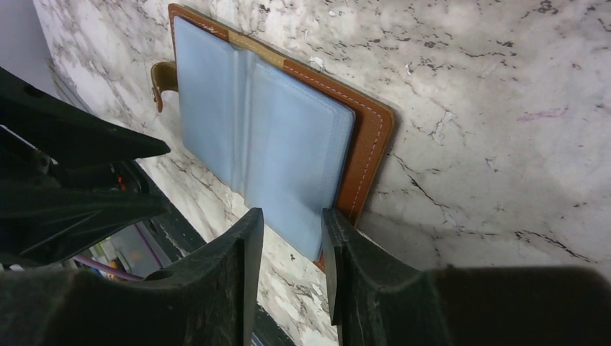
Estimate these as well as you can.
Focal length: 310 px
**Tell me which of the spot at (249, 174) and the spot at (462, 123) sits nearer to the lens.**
spot at (462, 123)

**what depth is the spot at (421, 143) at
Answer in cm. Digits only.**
11.2

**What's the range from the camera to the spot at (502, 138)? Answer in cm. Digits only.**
9.3

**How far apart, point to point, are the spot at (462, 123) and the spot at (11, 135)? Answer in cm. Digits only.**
25.9

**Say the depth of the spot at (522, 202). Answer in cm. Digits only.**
9.5

